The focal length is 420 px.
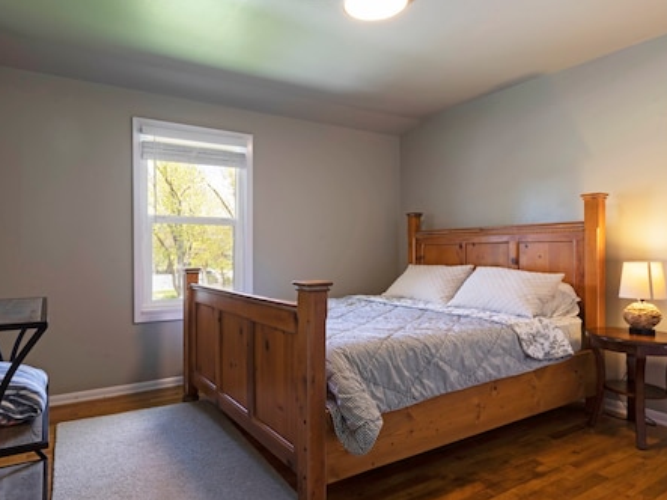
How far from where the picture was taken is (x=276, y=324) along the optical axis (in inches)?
77.2

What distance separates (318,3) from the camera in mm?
2280

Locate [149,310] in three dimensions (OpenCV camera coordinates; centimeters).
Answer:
(-147, 48, 321)

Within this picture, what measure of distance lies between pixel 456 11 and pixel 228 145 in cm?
202

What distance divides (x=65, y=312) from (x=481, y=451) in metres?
2.87

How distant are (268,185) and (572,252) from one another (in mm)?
2453

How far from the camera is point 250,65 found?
9.75 ft

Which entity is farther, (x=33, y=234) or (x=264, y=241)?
(x=264, y=241)

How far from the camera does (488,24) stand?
2.59 meters

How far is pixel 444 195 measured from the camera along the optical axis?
4250 mm

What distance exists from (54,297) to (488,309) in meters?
3.09

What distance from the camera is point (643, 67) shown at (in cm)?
294

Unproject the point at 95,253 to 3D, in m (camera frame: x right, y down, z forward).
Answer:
(-1.80, 0.03, 3.00)

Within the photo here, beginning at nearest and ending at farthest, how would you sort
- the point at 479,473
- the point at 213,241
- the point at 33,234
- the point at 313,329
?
the point at 313,329, the point at 479,473, the point at 33,234, the point at 213,241

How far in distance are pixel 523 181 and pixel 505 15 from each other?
57.8 inches

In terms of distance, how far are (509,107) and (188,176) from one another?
9.11 ft

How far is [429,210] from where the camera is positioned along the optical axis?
174 inches

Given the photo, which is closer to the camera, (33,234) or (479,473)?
(479,473)

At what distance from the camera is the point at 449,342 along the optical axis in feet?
7.33

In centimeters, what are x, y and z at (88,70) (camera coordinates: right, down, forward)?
(-175, -128, 281)

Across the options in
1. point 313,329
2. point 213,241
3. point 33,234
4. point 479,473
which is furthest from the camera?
point 213,241

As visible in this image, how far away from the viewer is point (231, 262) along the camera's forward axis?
367 cm
